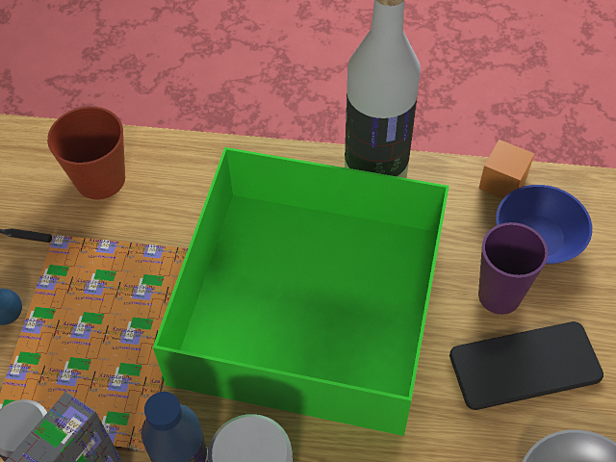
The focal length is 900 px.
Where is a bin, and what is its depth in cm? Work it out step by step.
Location: (305, 290)
Endpoints: (275, 408), (320, 164)
Apparent size = sqrt((320 - 275)**2 + (408 - 164)**2) = 248 px
Physical size ~ 27.0 cm
Depth = focal length * physical size / apparent size = 900 * 27.0 / 248 = 98.0 cm
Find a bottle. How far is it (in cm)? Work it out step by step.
Location: (172, 431)
Endpoints: (142, 426), (200, 426)
Apparent size = 200 - 142 = 58 px
Physical size ~ 5.0 cm
Depth = focal length * physical size / apparent size = 900 * 5.0 / 58 = 77.6 cm
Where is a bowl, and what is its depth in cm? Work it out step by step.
Location: (550, 218)
Endpoints: (511, 191), (584, 248)
Apparent size = sqrt((584 - 511)**2 + (248 - 191)**2) = 93 px
Physical size ~ 10.4 cm
Depth = focal length * physical size / apparent size = 900 * 10.4 / 93 = 100.6 cm
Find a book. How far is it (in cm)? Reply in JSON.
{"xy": [96, 331], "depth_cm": 96.9}
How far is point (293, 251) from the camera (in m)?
1.030
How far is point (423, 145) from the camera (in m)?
2.248
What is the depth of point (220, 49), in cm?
244.5
